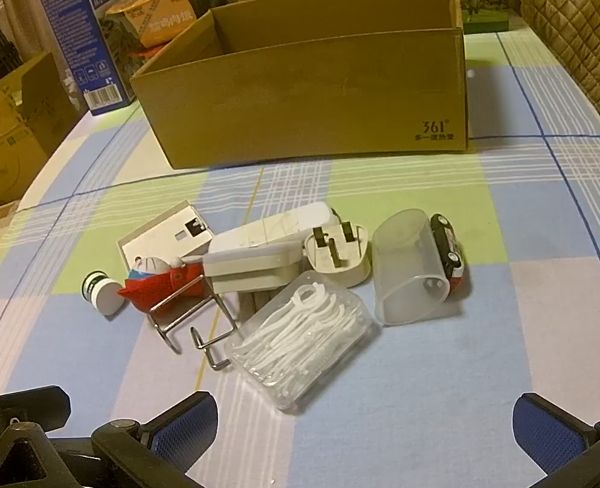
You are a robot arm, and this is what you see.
> How far does the camera sit from the point at 574,251? Give it in centimeters.
roughly 30.1 cm
> What depth does the camera see the point at 397,466 at? Give it in centimeters.
roughly 23.0 cm
> Find the depth of the point at 190,238. Give it in centimeters.
roughly 42.9 cm
> What's the depth to the point at 521,24? Give it in centimeters.
roughly 63.2 cm
> depth from camera for the point at 303,46
Give it in centimeters.
roughly 37.4 cm
